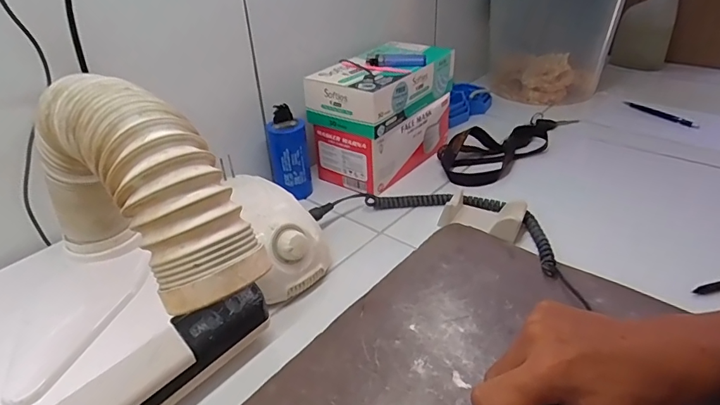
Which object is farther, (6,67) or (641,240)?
(641,240)

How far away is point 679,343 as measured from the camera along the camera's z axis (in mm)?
295

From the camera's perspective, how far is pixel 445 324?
1.354 ft

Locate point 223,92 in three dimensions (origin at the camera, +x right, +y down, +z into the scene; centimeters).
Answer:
(-25.5, -20.5, 84.9)

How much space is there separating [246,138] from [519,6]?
1.928 feet

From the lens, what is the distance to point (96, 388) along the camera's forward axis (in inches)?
12.08

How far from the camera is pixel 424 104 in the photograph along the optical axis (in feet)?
2.10

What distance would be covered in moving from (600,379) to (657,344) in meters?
0.05

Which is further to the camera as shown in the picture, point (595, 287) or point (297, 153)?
point (297, 153)

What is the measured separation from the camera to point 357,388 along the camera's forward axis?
1.189 ft

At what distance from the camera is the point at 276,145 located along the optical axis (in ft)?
1.89

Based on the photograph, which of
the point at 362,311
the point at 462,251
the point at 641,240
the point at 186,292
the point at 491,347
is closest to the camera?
the point at 186,292

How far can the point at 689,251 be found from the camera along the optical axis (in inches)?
25.54

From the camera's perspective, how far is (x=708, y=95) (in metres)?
0.90

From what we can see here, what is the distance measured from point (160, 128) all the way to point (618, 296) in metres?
0.42

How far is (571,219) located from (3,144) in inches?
27.74

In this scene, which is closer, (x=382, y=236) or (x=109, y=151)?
(x=109, y=151)

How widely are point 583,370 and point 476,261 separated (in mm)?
206

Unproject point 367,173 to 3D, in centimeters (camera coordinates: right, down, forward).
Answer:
(1.0, -3.8, 59.1)

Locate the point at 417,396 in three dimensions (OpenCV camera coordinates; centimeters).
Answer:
(4.5, 15.0, 35.4)

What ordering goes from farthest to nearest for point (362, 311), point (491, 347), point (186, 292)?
point (362, 311) > point (491, 347) > point (186, 292)

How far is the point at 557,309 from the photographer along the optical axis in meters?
0.34

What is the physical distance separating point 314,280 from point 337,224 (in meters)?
0.12
